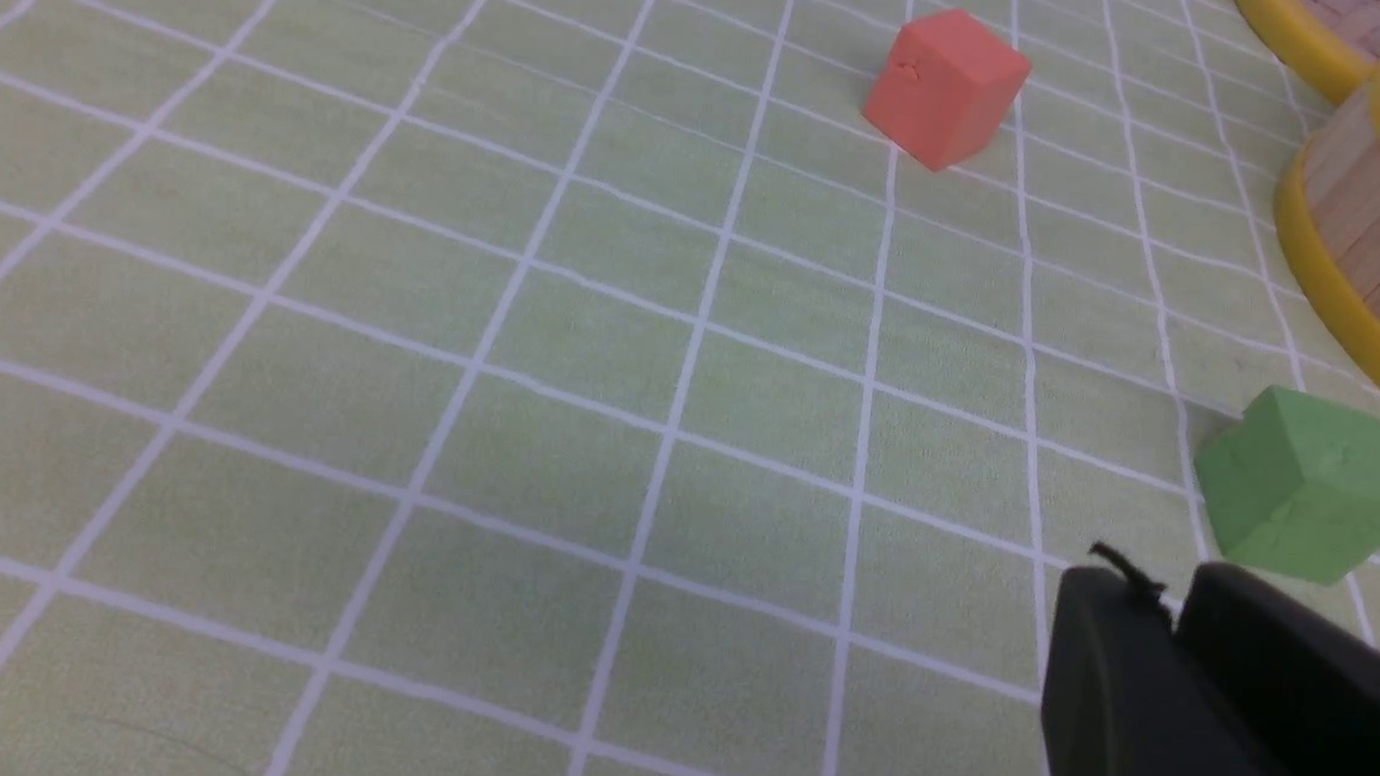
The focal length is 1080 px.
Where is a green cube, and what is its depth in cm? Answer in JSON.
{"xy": [1302, 477], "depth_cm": 28.1}
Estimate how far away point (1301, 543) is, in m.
0.296
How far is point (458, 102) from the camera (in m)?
0.328
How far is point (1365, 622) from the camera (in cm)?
30.5
